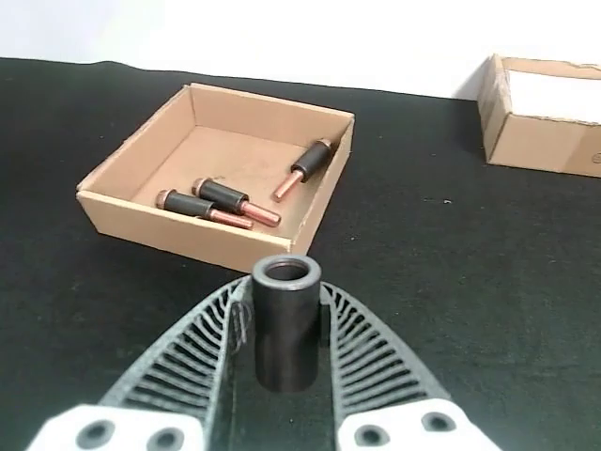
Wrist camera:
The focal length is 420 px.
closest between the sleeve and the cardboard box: sleeve
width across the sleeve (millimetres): 18
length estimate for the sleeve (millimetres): 40
